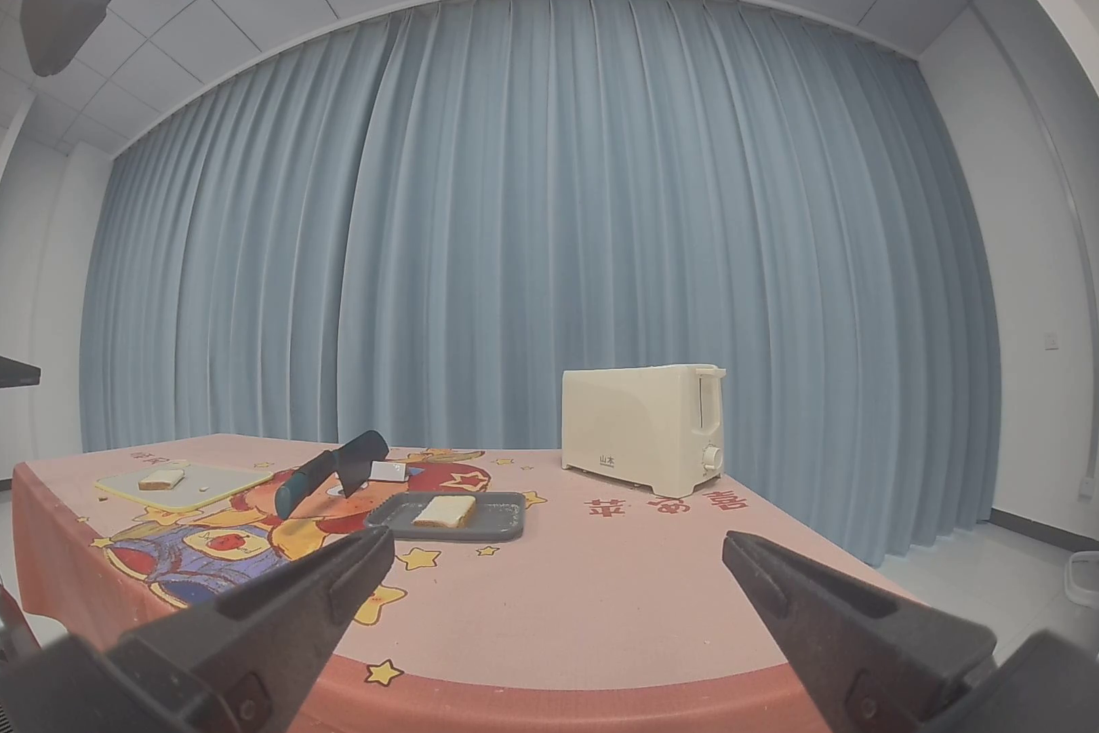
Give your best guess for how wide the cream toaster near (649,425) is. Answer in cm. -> 14.6 cm
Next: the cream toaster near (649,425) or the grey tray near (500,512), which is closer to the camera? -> The grey tray
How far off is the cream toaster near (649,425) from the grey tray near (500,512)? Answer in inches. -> 7.9 in
